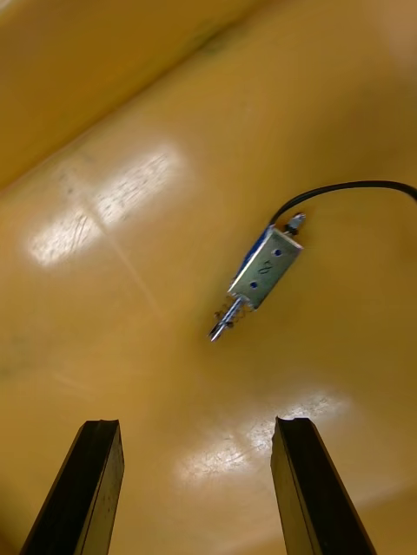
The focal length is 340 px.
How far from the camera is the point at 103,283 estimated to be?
0.491 feet

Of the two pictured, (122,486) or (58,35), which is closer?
(58,35)

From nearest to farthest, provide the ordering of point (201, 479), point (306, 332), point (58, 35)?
point (58, 35) → point (306, 332) → point (201, 479)

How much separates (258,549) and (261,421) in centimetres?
7.8

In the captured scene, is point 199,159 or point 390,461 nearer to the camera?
point 199,159

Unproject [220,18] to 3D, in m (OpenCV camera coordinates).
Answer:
(0.007, -0.085, 0.114)

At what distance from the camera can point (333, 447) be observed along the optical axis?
0.159 metres

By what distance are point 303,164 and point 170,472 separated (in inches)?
6.21

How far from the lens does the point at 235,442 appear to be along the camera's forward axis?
0.534 feet

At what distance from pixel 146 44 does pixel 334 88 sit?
0.069 m

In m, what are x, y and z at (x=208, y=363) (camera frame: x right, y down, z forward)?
(0.004, 0.043, 0.154)

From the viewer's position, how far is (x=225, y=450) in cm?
16.4

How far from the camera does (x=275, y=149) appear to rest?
130 millimetres

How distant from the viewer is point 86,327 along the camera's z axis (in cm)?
15.6

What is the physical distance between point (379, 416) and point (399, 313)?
0.050 metres

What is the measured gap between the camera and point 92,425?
98 mm

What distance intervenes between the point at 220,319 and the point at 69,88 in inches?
3.89

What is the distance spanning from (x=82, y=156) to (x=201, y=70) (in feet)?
0.187

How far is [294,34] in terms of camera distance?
12.1 centimetres

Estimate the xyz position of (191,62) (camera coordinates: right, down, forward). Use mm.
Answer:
(-3, -77, 126)

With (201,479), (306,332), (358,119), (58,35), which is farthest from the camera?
(201,479)

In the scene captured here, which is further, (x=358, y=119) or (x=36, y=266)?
(x=36, y=266)

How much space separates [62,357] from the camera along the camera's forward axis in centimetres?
16.1
